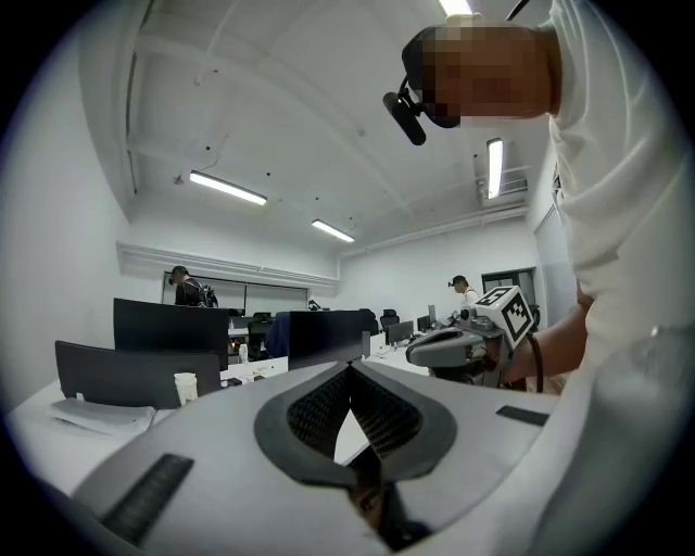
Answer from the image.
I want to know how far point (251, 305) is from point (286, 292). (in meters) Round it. Straight line: 1.05 meters.
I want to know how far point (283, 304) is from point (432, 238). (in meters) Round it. Straight line: 4.30 meters.
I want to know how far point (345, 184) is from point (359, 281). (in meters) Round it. Straight line: 2.73 meters.
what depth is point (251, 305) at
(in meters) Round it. Somewhere near 3.79 meters.
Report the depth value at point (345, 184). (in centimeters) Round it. Depth: 297 centimeters.
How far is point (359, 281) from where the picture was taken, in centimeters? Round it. Looks like 481 centimeters.
